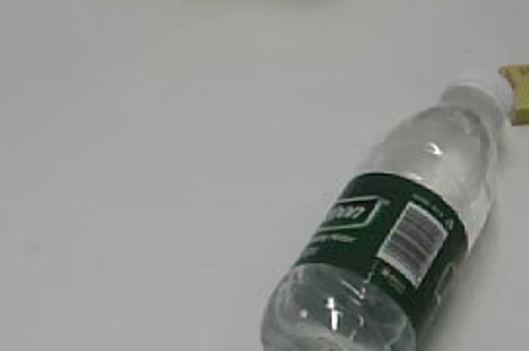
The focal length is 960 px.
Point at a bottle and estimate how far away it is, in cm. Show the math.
Pixel: (350, 309)
Edges: (338, 200), (457, 263)
Apparent size = √((457 − 338)² + (263 − 200)²) = 135 px
True size ≈ 5.3 cm
Distance from the camera = focal length × true size / apparent size = 960 × 5.3 / 135 = 37.7 cm
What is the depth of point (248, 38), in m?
0.516
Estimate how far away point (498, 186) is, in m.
0.456
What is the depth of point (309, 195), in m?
0.448
